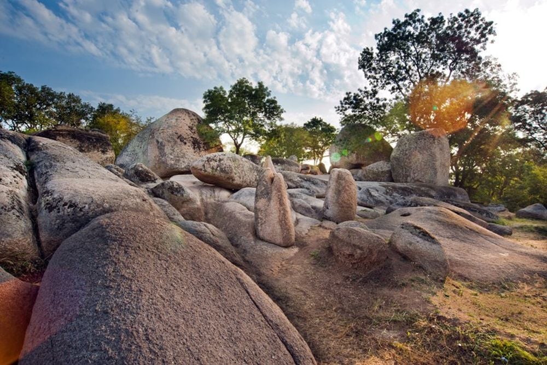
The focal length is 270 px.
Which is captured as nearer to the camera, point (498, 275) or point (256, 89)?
point (498, 275)

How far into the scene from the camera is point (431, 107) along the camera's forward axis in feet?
75.2

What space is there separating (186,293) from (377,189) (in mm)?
15364

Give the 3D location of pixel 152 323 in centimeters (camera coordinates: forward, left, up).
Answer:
(259, 115, -135)

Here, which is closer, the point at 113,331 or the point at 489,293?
the point at 113,331

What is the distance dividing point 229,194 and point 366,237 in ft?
24.8

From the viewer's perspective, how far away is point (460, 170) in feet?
91.4

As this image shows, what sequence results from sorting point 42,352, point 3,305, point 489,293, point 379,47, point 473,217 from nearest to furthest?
1. point 42,352
2. point 3,305
3. point 489,293
4. point 473,217
5. point 379,47

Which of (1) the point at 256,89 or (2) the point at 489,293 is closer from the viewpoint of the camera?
(2) the point at 489,293

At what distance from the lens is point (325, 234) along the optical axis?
852 centimetres

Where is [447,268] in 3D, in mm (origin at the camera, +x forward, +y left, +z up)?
(6121, -3927, -1942)

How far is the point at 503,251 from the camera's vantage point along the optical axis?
7.77 meters

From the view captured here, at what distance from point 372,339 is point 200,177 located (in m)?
9.80

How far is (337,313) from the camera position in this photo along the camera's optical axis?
4953mm

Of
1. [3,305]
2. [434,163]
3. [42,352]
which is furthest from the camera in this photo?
[434,163]

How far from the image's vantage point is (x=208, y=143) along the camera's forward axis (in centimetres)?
1853

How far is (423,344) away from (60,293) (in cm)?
465

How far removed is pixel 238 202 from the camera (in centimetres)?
1022

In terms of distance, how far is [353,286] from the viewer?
229 inches

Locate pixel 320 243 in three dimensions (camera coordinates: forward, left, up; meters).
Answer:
(7.64, -1.32, -1.73)

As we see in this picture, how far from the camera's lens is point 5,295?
2.86 metres

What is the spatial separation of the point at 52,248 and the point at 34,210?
0.96 m

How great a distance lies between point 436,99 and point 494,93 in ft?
14.0
